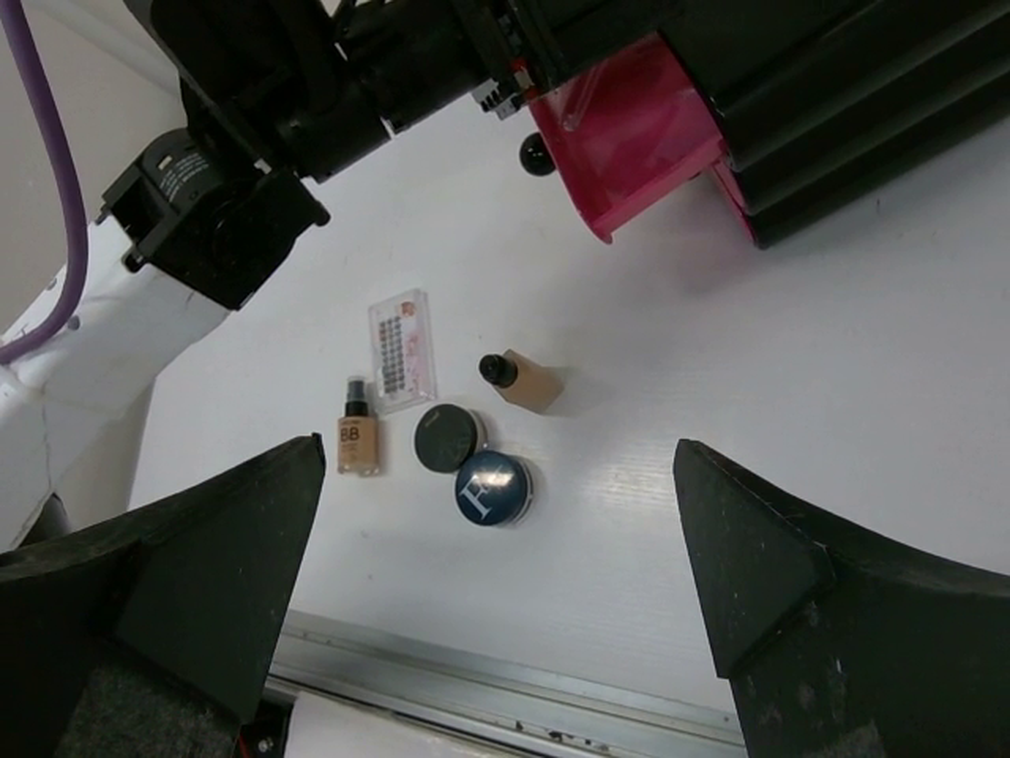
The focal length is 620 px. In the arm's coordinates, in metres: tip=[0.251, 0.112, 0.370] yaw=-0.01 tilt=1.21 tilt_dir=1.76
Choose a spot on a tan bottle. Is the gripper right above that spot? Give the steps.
Tan bottle: pixel (521, 379)
Spot straight below the gripper: (746, 526)
Error right in the picture ~ -0.147 m
Error up in the picture ~ 0.112 m
Picture right, in the arm's axes = (cos(yaw), sin(yaw)) = (cos(-0.01), sin(-0.01)) = (1.000, -0.010)
Picture up, in the arm's axes = (-sin(yaw), cos(yaw)) = (0.010, 1.000)
Move = error right * picture right + error up * picture up = -0.147 * (1.000, -0.010) + 0.112 * (0.010, 1.000) = (-0.146, 0.113) m
Goal = tip + move = (0.251, 0.112) + (-0.146, 0.113) = (0.105, 0.225) m
Length of the move = sqrt((-0.146)**2 + 0.113**2) = 0.185 m
Lined up (within 0.02 m)? 0.185 >= 0.02, so no
